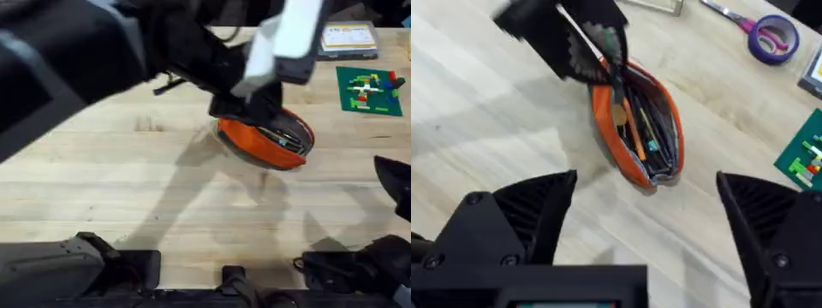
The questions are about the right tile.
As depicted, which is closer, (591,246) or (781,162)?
(591,246)

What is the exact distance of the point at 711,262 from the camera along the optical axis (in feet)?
1.573

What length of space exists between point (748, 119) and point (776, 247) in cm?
49.9

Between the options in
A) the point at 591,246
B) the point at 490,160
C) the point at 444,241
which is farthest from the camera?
the point at 490,160

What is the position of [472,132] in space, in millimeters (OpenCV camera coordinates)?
(-233, -36, 533)

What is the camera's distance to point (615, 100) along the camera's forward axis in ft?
1.704

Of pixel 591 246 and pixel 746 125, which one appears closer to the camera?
pixel 591 246

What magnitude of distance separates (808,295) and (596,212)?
0.413 meters

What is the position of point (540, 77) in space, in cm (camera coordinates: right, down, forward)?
(-13.4, -13.8, 57.3)

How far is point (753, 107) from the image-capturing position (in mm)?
574

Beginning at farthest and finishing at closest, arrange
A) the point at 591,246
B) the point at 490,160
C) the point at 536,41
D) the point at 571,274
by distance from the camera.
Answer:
1. the point at 490,160
2. the point at 591,246
3. the point at 536,41
4. the point at 571,274

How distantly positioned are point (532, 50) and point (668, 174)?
1.121ft

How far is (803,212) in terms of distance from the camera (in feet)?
0.419

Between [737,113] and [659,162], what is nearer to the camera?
[659,162]

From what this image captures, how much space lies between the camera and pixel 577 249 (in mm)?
480

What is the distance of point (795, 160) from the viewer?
1.757ft

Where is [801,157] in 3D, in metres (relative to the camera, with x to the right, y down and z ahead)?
(0.335, 0.007, 0.540)

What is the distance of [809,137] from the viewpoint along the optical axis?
21.90 inches

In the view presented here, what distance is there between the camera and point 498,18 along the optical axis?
0.288 metres

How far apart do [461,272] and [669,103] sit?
391mm

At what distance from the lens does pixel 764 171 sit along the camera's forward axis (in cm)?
53.2

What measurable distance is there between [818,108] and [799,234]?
577 mm

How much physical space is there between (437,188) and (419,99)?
161mm
